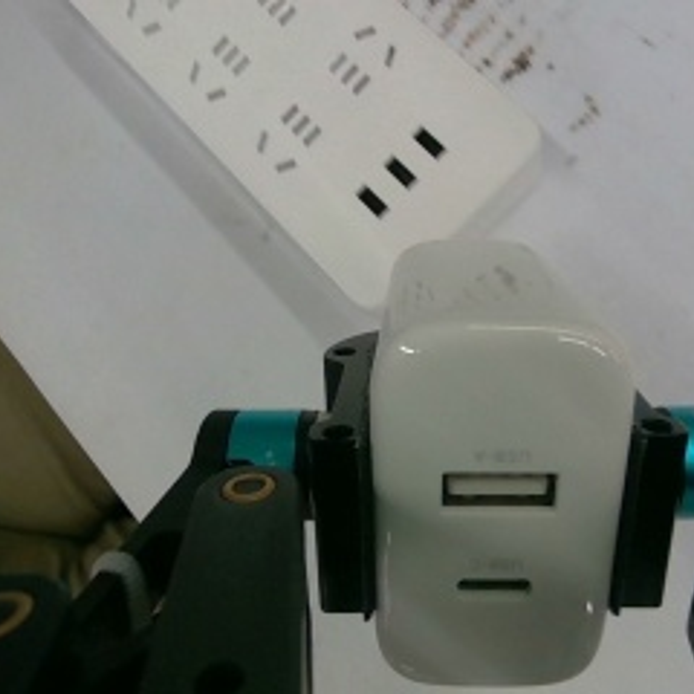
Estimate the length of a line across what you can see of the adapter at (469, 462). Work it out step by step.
Actual size ≈ 3.0 cm
Edge pixels: (374, 462), (626, 462)
Size in the image = 626 - 374 = 252 px
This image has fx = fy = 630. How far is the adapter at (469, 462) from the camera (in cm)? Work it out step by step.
Distance from the camera = focal length * actual size / size in the image = 630 * 3.0 / 252 = 7.5 cm
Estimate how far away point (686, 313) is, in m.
0.220
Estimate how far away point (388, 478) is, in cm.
7.6
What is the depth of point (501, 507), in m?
0.077
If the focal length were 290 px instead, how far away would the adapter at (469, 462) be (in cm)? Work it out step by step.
Distance from the camera = focal length * actual size / size in the image = 290 * 3.0 / 252 = 3.5 cm
